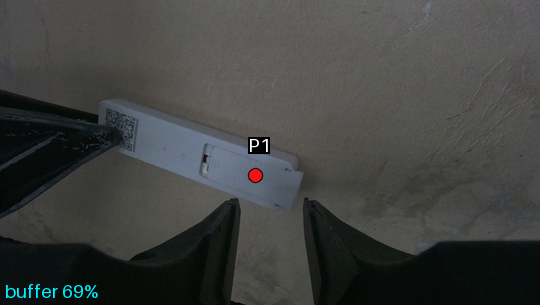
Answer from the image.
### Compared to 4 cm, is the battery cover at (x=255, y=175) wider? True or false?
false

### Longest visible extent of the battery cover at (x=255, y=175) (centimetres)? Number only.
6.2

